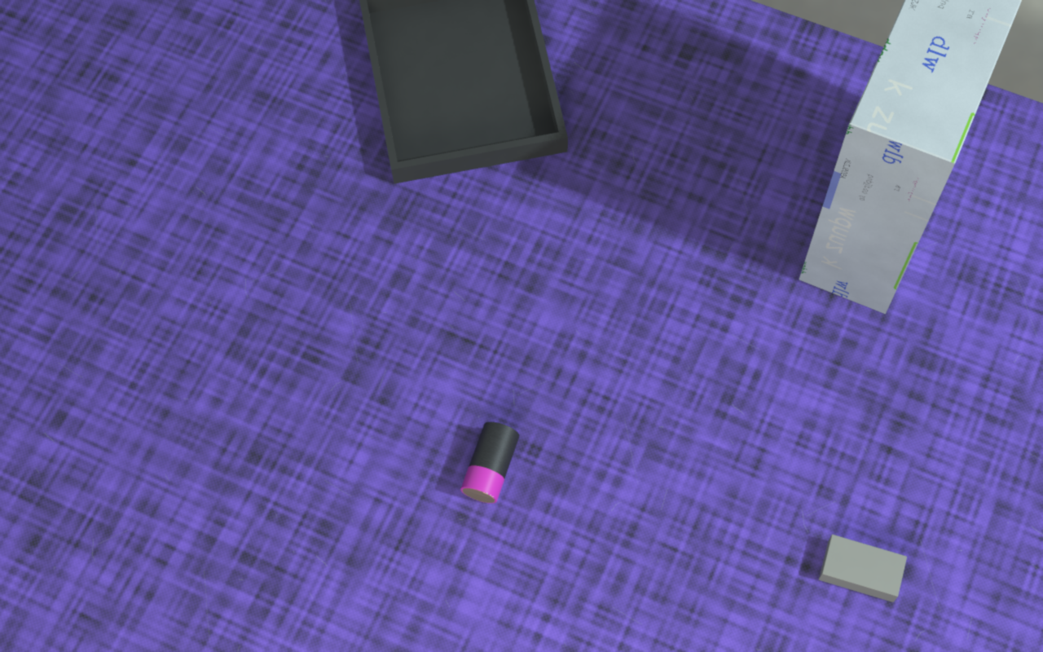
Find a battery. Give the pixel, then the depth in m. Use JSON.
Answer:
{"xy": [490, 462], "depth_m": 1.036}

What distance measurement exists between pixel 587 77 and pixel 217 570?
18.36 inches

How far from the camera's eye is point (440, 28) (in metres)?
1.21

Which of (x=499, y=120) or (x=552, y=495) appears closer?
(x=552, y=495)

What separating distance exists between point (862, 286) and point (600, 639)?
309mm

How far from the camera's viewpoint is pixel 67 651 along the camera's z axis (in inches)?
40.05

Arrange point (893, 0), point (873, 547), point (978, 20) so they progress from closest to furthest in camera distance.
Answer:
point (978, 20) → point (873, 547) → point (893, 0)

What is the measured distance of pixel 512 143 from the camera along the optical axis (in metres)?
1.14

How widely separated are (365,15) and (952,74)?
473 mm

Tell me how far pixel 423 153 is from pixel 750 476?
1.137 feet

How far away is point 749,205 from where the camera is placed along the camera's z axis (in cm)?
114.1

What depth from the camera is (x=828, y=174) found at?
1150mm

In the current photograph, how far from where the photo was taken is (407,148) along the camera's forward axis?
1.17 meters

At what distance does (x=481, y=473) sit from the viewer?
1033mm

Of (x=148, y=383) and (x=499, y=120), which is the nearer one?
(x=148, y=383)

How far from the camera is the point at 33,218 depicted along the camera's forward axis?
115.2 cm

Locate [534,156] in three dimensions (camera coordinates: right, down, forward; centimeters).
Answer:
(1.0, -12.8, 115.9)

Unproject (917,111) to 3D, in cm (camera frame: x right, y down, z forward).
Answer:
(23.7, -12.9, 92.0)
